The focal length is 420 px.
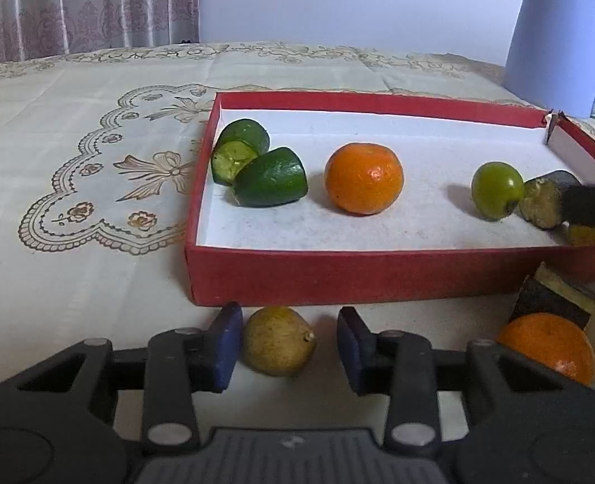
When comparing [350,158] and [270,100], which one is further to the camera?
[270,100]

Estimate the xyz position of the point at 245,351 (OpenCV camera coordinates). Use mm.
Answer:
(-19, 41, 150)

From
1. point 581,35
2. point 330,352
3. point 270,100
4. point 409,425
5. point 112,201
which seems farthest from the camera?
point 581,35

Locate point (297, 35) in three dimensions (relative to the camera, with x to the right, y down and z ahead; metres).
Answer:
(0.001, -0.616, 1.137)

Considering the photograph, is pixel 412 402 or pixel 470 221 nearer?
pixel 412 402

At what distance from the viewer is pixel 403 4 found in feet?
3.24

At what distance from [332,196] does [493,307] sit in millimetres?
105

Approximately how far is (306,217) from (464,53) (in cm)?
104.6

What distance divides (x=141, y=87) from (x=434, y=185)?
12.94 inches

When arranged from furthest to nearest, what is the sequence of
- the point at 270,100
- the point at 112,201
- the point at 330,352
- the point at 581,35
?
the point at 581,35
the point at 270,100
the point at 112,201
the point at 330,352

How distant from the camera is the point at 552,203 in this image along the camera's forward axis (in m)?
0.23

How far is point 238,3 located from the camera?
1123mm

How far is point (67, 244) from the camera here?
0.663 feet

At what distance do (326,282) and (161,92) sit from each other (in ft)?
1.05

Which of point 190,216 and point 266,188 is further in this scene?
point 266,188

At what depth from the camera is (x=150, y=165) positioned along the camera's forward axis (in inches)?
10.74

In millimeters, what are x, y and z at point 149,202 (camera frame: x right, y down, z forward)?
(-89, -23, 237)

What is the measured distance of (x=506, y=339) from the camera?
136 millimetres

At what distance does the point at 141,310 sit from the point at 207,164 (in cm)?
9.5

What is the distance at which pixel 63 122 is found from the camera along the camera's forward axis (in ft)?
1.09

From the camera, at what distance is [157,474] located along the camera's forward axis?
2.05 inches

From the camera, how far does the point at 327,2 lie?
41.32 inches

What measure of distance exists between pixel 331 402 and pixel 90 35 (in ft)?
3.39
